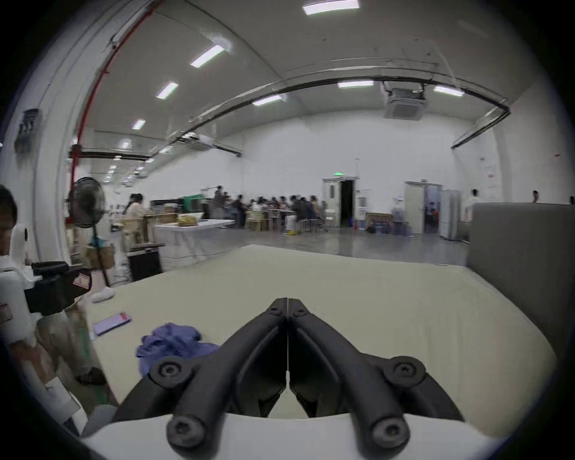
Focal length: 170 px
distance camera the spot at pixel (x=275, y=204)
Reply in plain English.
The depth is 6.29 meters.
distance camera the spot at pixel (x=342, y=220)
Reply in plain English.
The depth is 7.51 meters.
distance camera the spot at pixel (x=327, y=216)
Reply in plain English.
The depth is 7.20 meters.
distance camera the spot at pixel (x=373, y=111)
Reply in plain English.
The depth is 5.72 meters.
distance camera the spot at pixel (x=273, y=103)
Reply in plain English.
The depth is 6.00 meters.
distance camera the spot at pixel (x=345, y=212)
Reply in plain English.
The depth is 7.40 meters.
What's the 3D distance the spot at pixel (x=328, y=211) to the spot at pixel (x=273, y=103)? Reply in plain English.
About 5.34 meters.
